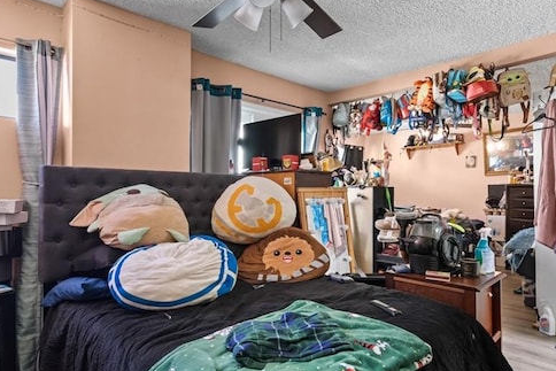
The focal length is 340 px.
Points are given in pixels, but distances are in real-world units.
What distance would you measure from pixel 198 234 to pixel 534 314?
3354mm

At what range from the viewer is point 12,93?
103 inches

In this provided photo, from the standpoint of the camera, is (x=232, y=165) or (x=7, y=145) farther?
(x=232, y=165)

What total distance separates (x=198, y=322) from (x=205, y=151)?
231 cm

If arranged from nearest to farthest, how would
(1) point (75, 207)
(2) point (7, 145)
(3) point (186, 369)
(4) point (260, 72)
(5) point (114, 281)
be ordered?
(3) point (186, 369)
(5) point (114, 281)
(1) point (75, 207)
(2) point (7, 145)
(4) point (260, 72)

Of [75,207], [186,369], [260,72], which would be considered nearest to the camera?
[186,369]

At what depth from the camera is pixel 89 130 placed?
262 cm

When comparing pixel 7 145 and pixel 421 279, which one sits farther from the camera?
pixel 7 145

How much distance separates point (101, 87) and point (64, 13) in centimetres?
62

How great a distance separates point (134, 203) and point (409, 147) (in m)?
5.62

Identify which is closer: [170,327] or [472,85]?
[170,327]

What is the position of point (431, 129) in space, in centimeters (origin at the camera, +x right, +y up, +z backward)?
(179, 65, -389)

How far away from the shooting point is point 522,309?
10.9ft

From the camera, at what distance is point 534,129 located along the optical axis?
9.33 feet

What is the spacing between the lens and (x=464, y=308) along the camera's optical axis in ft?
5.08

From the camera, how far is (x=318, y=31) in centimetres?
223

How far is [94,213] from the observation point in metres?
2.00

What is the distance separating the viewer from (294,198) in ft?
9.15

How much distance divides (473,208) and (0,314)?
20.6ft

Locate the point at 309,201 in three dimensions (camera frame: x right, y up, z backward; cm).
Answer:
(28, -15, -295)

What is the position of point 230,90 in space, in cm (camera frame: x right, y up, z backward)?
(-48, 97, -360)

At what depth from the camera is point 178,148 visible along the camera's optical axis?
3093 mm

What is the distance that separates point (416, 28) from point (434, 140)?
11.8 ft
